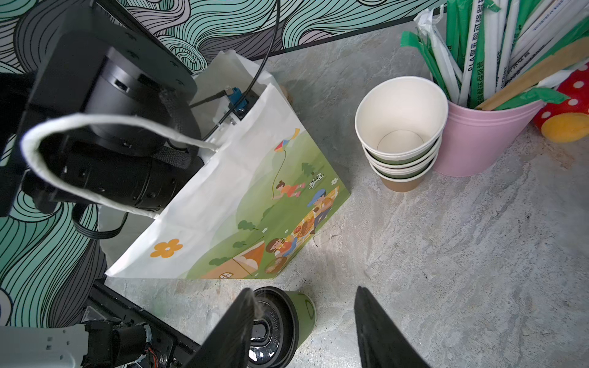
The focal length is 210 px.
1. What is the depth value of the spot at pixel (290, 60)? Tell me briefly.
About 58.5 centimetres from the camera.
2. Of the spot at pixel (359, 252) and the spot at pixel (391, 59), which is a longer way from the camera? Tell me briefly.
The spot at pixel (391, 59), by depth.
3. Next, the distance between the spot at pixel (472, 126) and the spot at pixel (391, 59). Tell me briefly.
~29.7 centimetres
